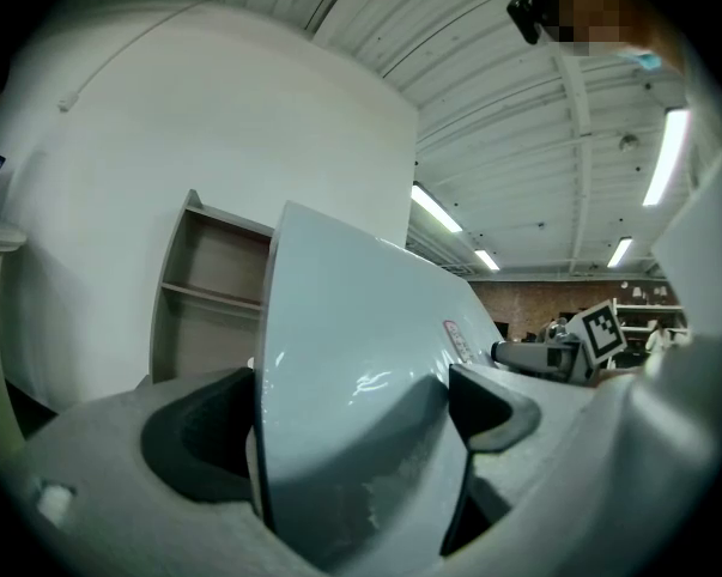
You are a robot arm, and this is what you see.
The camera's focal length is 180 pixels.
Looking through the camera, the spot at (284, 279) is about 0.081 m away.
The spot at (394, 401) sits 0.075 m from the camera.
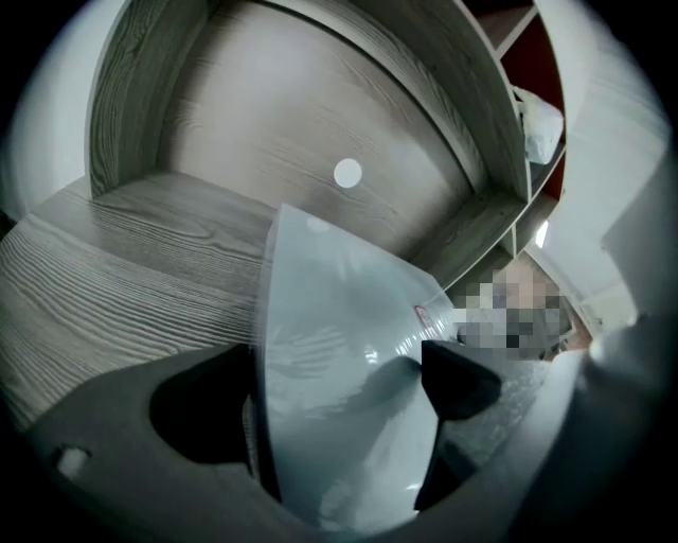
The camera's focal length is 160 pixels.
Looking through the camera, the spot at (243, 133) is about 0.162 m away.
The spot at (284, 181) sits 0.231 m from the camera.
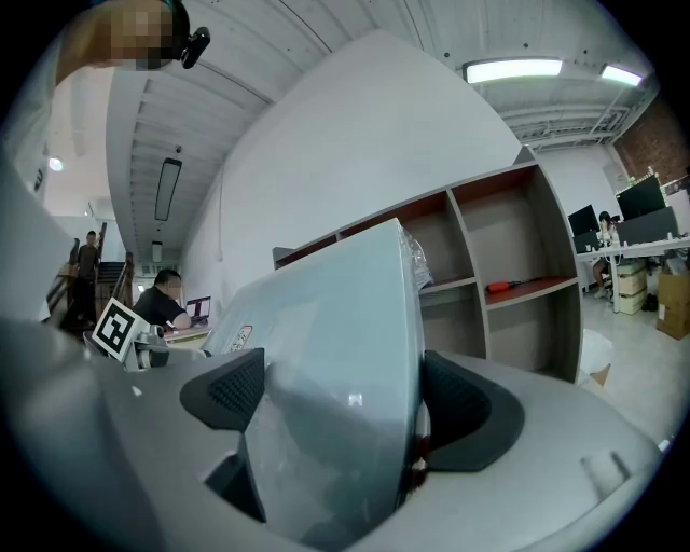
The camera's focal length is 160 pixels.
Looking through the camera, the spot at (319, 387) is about 0.068 m away.
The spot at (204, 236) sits 1.711 m from the camera.
